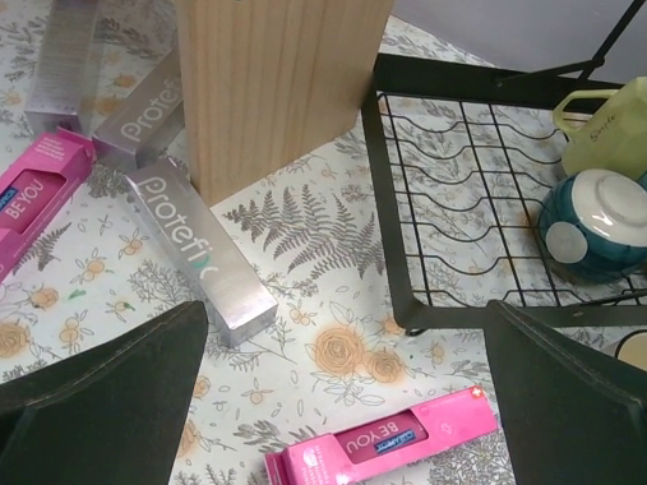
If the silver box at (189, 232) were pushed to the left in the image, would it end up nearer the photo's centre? no
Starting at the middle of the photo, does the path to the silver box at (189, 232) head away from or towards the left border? towards
